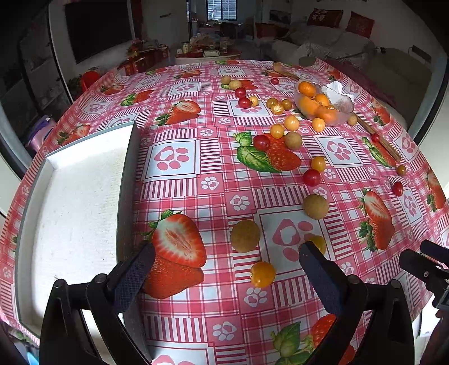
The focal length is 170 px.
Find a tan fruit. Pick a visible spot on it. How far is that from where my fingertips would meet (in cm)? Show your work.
Where the fingertips would meet: at (226, 237), depth ~ 13.1 cm
Tan fruit: at (245, 233), depth ~ 13.9 cm
Forward = object depth - fingertip depth = 13.9 - 13.1 = 0.8 cm
Right of the fingertips ~ 1.6 cm
Down from the fingertips ~ -0.1 cm
Distance = sqrt(forward**2 + right**2 + down**2) = sqrt(0.8**2 + 1.6**2 + (-0.1)**2) = 1.8 cm
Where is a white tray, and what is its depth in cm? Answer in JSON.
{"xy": [94, 238], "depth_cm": 14.5}
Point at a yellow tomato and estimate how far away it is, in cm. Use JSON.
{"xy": [262, 273], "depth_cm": 12.3}
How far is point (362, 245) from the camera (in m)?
0.144
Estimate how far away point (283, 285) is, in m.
0.130
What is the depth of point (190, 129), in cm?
25.0
